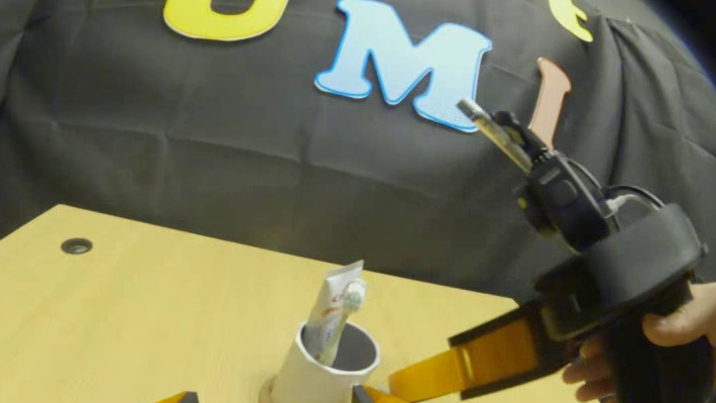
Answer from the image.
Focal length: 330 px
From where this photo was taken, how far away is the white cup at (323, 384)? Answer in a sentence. The distance from the camera to the white cup at (323, 384) is 240 mm.
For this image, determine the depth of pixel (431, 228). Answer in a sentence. Along the camera's viewing axis, pixel (431, 228) is 846 mm out.
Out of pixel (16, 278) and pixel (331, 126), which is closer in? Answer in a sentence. Of pixel (16, 278) and pixel (331, 126), nearest the camera position is pixel (16, 278).
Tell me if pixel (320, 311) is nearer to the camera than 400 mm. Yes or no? yes
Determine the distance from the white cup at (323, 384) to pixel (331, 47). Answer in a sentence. The distance of the white cup at (323, 384) from pixel (331, 47) is about 765 mm.
